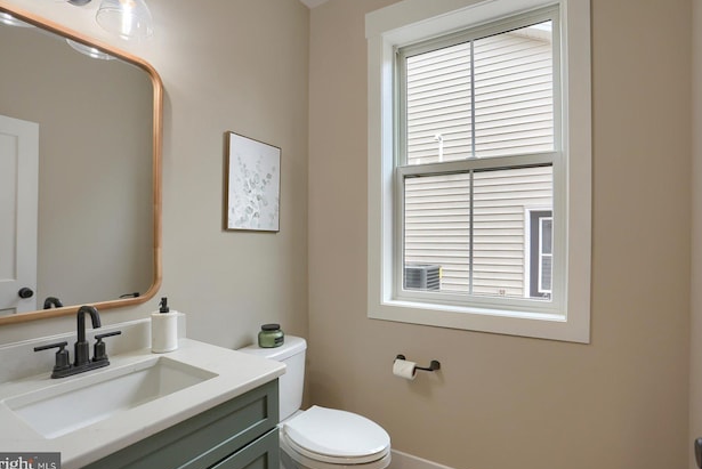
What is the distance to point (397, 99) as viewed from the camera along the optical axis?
6.70 ft

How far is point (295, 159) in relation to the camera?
2.07 meters

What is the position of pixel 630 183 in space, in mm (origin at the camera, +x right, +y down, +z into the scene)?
(1083, -199, 1417)

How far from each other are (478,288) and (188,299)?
136cm

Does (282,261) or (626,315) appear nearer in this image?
(626,315)

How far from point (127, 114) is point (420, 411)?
1835 millimetres

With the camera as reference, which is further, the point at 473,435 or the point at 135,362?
the point at 473,435

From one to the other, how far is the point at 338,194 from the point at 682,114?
4.87 feet

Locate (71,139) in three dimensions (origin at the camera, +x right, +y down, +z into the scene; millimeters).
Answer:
(-894, -303, 1148)

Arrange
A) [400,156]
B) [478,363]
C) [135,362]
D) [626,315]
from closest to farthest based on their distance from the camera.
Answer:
1. [135,362]
2. [626,315]
3. [478,363]
4. [400,156]

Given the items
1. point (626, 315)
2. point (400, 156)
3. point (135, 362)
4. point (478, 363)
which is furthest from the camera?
point (400, 156)

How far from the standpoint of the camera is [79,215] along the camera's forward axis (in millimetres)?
1166

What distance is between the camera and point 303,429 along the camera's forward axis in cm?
148

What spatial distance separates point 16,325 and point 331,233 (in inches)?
54.4

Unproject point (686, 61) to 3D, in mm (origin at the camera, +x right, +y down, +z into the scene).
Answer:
(1222, -632, 1334)

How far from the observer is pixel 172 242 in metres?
1.43

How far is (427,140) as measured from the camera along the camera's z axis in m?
1.98

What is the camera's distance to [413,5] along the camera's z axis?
182 cm

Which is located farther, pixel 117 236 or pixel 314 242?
pixel 314 242

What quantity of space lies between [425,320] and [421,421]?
0.52 metres

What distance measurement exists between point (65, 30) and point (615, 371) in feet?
7.47

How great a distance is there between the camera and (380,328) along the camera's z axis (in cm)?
193

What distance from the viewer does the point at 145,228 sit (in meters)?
1.34
